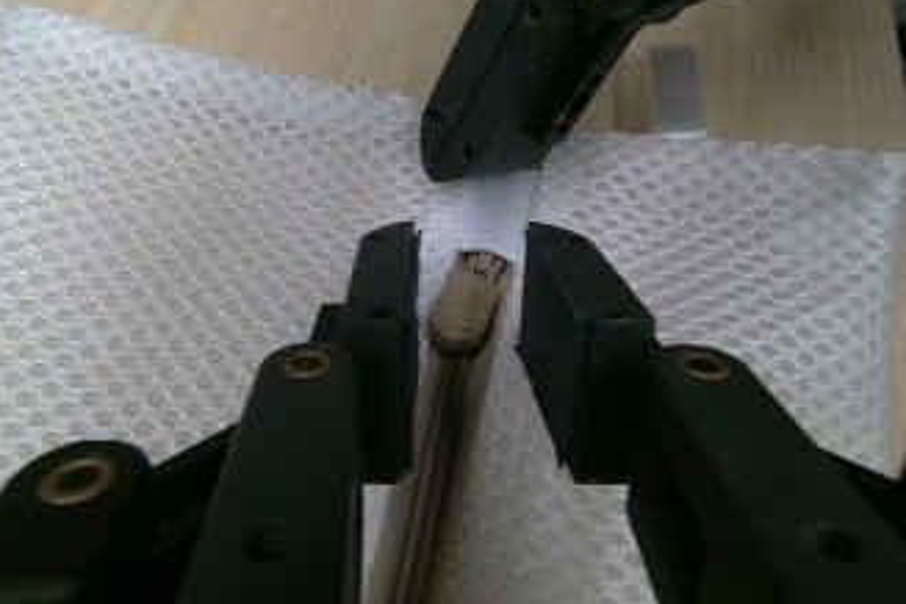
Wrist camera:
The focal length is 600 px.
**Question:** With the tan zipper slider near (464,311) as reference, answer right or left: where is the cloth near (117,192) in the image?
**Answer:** Left

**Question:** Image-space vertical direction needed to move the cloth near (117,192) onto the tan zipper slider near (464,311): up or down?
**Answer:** Down

